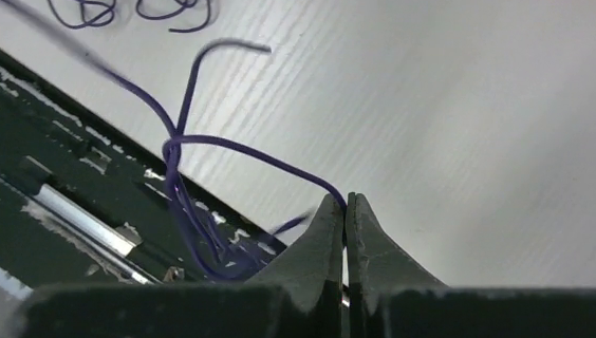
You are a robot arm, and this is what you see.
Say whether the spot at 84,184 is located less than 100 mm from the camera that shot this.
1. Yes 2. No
2.
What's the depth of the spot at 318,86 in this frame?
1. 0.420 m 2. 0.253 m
2.
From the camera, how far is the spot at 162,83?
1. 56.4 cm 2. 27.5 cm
2.
